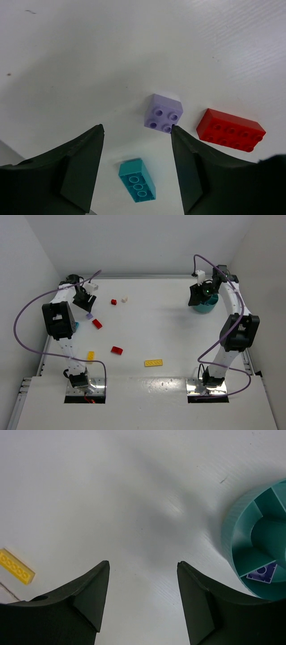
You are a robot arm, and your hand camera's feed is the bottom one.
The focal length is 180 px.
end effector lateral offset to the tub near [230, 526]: Right by 10.6 centimetres
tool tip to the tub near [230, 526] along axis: 6.9 centimetres
